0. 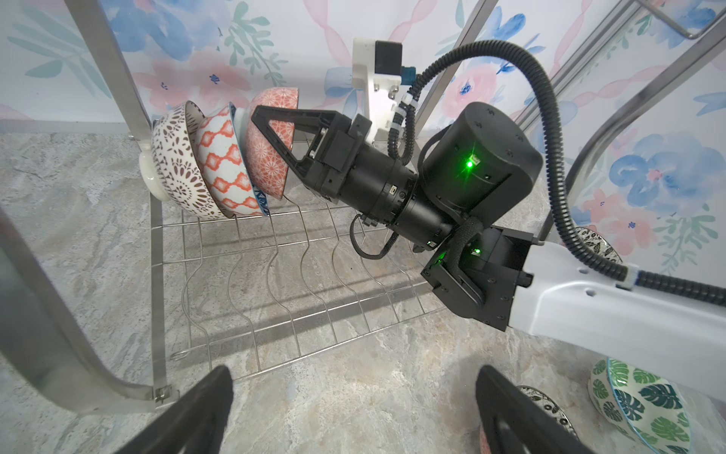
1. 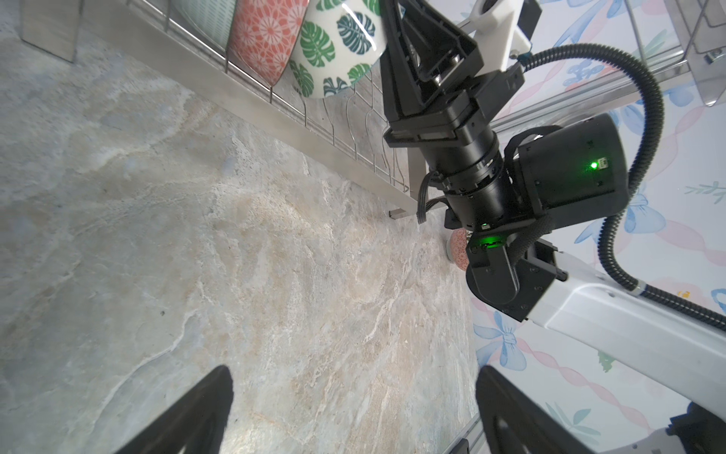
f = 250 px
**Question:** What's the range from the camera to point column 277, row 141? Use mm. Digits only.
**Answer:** 268

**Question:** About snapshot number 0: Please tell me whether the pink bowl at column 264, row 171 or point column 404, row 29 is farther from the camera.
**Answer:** point column 404, row 29

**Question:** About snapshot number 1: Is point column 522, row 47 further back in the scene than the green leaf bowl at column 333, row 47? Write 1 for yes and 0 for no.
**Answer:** 1

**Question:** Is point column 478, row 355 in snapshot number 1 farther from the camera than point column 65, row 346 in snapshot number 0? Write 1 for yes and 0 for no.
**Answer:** 1

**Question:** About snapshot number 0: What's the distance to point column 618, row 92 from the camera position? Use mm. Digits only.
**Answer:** 544

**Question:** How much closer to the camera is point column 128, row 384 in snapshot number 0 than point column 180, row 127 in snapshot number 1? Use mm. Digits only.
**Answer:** 45

